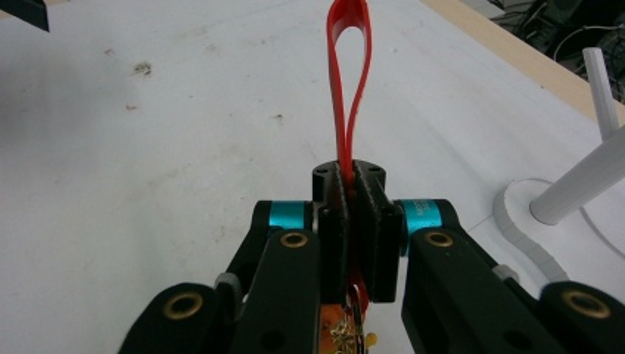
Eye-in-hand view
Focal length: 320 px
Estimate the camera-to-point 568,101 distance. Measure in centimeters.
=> 30.6
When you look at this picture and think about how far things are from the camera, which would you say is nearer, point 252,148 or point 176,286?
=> point 176,286
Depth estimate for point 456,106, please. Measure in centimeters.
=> 29.5
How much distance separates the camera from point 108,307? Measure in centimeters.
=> 19.4
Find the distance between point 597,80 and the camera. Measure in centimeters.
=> 16.6
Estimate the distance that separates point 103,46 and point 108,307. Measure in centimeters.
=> 28.3
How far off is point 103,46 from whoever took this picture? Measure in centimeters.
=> 34.2
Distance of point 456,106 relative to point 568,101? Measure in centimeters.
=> 11.4
